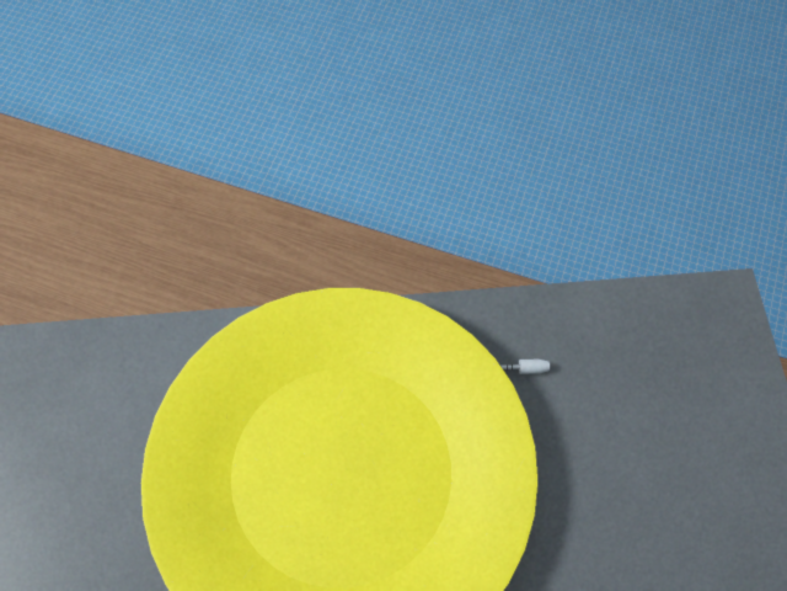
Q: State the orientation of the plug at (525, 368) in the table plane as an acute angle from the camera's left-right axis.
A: 2°
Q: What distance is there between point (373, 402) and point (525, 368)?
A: 11.0 centimeters
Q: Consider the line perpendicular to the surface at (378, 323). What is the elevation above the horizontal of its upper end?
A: 68°
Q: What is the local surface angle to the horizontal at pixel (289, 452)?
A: 0°
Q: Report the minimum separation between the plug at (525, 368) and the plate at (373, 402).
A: 1.7 centimeters
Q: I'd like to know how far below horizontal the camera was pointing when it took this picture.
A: 64°
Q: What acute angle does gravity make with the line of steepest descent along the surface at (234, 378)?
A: 68°
